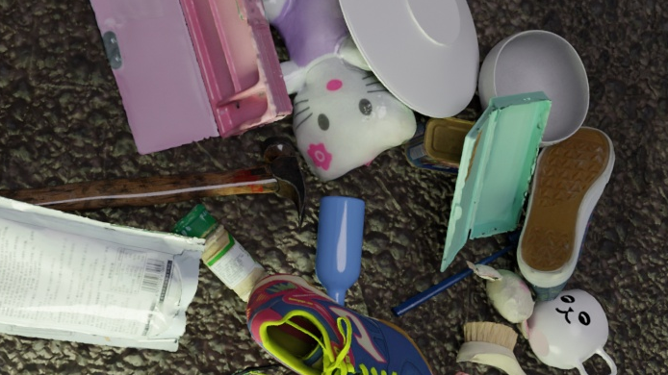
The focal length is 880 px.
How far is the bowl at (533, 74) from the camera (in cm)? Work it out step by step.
Edge pixels: (542, 30), (542, 146)
Actual size across the line of sight ≈ 13.4 cm
Apparent size = 146 - 30 = 116 px
Distance = focal length × actual size / apparent size = 880 × 13.4 / 116 = 101.7 cm
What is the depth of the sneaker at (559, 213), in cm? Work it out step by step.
Edge pixels: (602, 132), (538, 299)
Actual size across the line of sight ≈ 20.9 cm
Apparent size = √((602 - 538)² + (299 - 132)²) = 179 px
Distance = focal length × actual size / apparent size = 880 × 20.9 / 179 = 102.7 cm
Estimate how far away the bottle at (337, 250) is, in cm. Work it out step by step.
Edge pixels: (345, 196), (338, 304)
Actual size across the line of sight ≈ 11.5 cm
Apparent size = √((345 - 338)² + (304 - 196)²) = 108 px
Distance = focal length × actual size / apparent size = 880 × 11.5 / 108 = 93.7 cm
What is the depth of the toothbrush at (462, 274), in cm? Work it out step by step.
Edge pixels: (394, 315), (518, 236)
Actual size across the line of sight ≈ 17.0 cm
Apparent size = √((518 - 394)² + (315 - 236)²) = 147 px
Distance = focal length × actual size / apparent size = 880 × 17.0 / 147 = 101.8 cm
